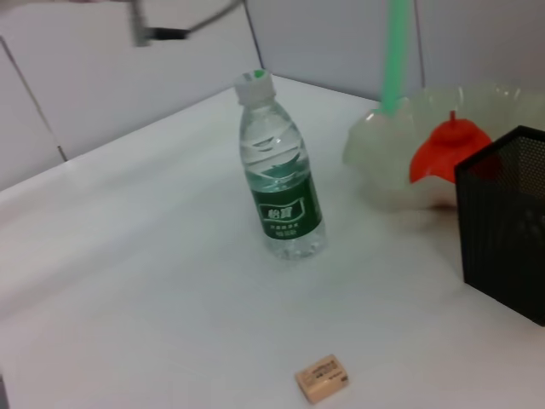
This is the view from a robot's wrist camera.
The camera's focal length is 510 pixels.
Could you work out the distance between the green label at 291,212 and the surface at 79,394?
Answer:
Just about 23.0cm.
Could you work out the distance between the surface at 231,100 and the surface at 163,214?
Answer:
Just about 36.3cm.
Could you work out the distance between the surface at 172,256 and the surface at 180,281?
Answer:
Just about 5.1cm.
